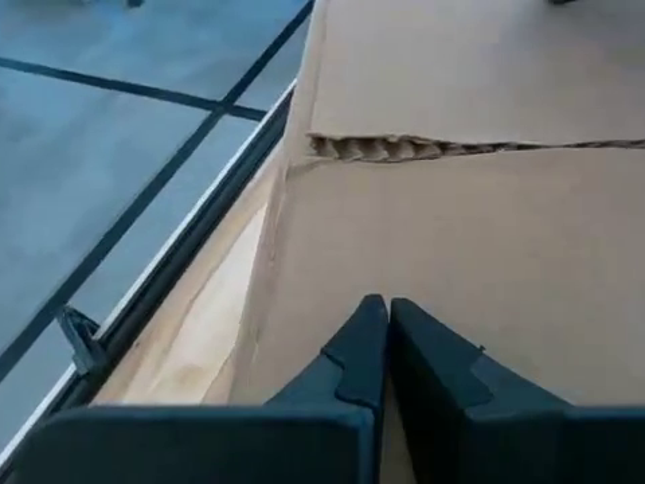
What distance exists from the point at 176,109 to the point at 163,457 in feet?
6.748

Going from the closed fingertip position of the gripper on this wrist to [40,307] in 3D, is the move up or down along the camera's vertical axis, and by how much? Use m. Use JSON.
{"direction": "down", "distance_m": 0.188}

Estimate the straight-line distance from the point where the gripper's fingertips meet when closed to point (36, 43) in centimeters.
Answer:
297.9

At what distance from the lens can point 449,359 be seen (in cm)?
7.1

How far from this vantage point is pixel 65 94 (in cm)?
211.5

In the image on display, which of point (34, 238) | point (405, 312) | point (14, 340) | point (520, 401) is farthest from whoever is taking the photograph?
point (34, 238)

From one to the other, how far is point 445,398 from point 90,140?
2131mm

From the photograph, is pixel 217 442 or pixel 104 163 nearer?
pixel 217 442

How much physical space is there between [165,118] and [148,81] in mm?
330

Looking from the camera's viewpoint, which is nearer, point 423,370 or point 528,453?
point 528,453

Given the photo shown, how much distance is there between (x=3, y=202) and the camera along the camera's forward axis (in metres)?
1.760

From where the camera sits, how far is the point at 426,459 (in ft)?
0.241

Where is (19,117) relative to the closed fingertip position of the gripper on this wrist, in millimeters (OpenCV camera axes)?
(-1390, -585, 1953)

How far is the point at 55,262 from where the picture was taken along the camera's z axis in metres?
1.536

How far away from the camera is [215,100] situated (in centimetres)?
191.0

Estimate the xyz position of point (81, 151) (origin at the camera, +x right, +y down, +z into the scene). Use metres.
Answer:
(-0.995, -0.375, 1.864)

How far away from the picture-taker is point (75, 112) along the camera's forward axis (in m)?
2.024

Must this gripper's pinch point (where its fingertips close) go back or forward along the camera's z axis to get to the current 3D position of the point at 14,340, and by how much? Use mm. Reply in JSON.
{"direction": "forward", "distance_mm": 1275}

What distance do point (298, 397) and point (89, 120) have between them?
7.346 ft

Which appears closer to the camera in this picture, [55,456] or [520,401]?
[55,456]

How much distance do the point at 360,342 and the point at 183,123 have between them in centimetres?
193.4

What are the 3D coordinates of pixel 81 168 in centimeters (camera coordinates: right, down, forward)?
(-96.2, -29.3, 180.3)

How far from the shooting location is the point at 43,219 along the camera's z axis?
5.480 ft

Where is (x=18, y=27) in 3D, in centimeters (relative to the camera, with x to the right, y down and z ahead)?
(-169.5, -119.7, 254.1)

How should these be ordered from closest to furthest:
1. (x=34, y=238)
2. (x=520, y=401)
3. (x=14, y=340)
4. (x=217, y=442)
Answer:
(x=217, y=442)
(x=520, y=401)
(x=14, y=340)
(x=34, y=238)

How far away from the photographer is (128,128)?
6.224 ft

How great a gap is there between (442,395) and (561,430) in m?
0.030
